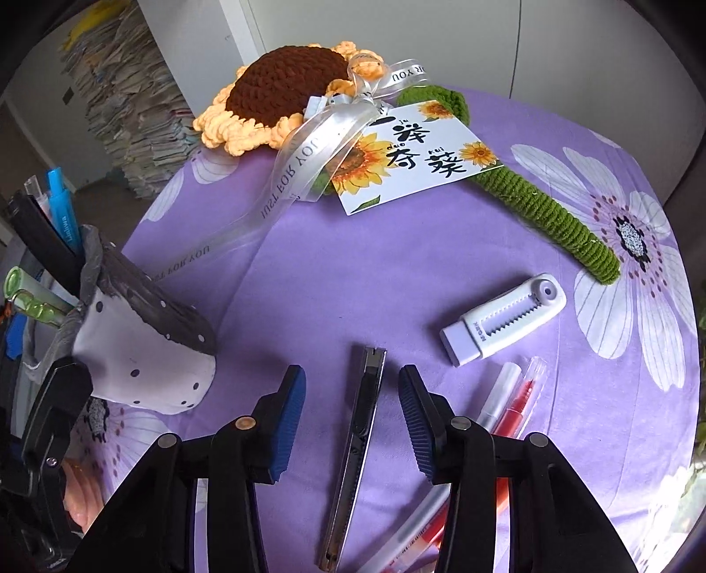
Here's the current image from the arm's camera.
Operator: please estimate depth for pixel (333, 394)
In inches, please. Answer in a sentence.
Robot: Measured from the camera, pixel (333, 394) is 5.1 in away.
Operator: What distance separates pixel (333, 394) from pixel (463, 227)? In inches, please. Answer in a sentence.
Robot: In the real scene, pixel (333, 394) and pixel (463, 227) are separated by 5.0 in, point to point.
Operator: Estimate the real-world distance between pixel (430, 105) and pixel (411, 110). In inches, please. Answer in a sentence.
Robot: The segment joining pixel (430, 105) and pixel (411, 110) has a length of 0.8 in.
